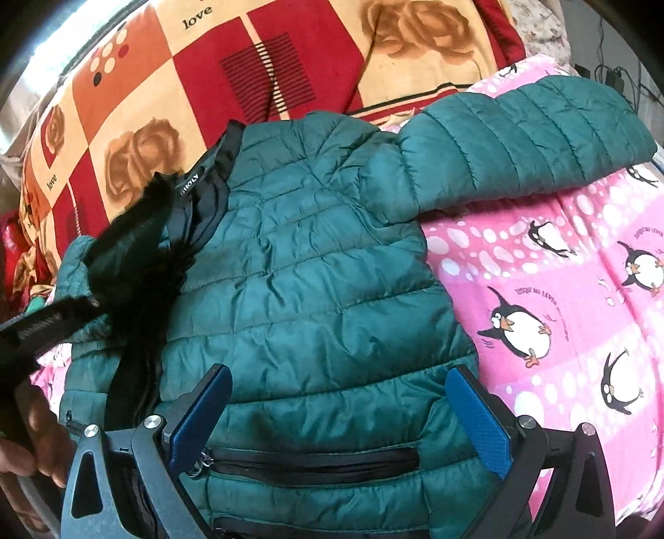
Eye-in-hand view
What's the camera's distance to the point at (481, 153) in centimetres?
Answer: 14.5
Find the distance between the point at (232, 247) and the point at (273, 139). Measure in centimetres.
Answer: 16.6
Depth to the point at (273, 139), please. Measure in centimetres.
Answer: 27.9
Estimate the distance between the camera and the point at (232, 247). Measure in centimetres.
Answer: 21.5
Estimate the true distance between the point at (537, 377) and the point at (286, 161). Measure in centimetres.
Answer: 31.0
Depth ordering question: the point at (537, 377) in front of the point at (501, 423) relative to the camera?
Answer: no
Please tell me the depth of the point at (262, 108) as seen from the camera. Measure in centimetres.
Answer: 28.5
